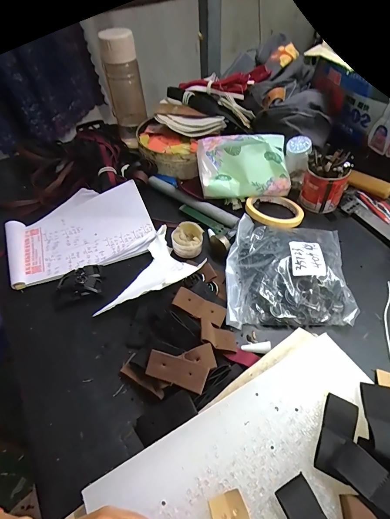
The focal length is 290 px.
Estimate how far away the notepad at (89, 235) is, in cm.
45.8
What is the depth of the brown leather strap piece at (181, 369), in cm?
28.5
